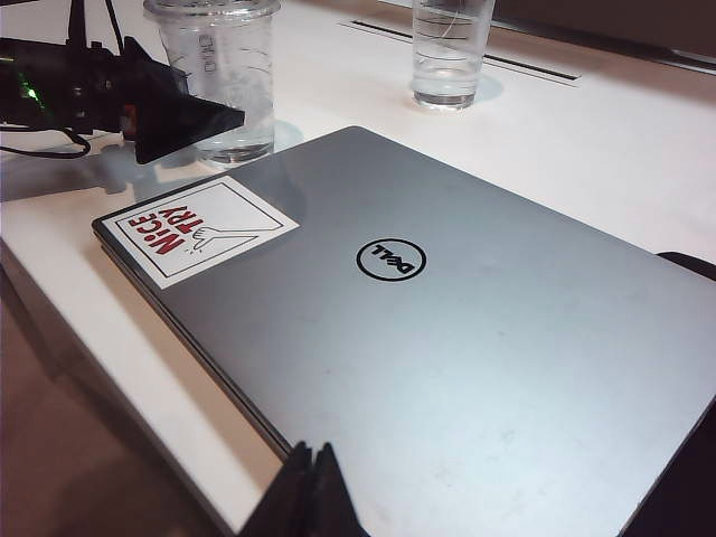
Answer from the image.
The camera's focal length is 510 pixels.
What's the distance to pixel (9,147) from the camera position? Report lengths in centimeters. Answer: 44.6cm
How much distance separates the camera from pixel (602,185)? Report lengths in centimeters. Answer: 40.4cm
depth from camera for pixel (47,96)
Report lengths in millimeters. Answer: 334mm
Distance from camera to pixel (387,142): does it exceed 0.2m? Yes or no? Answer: yes
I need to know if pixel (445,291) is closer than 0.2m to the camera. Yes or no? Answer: no
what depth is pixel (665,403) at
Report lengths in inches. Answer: 8.4in
